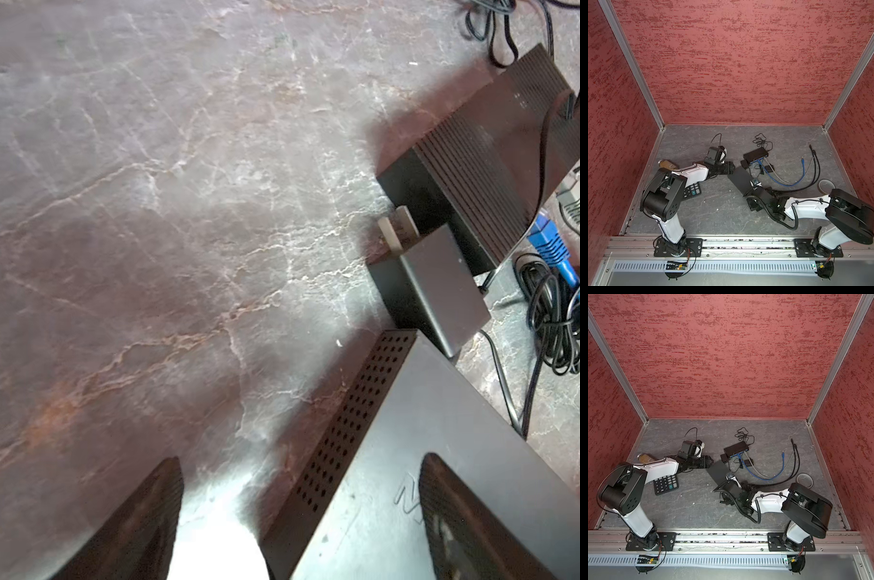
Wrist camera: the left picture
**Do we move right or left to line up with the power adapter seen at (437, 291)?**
right

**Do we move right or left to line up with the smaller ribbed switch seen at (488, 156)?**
right

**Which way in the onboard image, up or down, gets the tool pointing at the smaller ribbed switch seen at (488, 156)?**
up

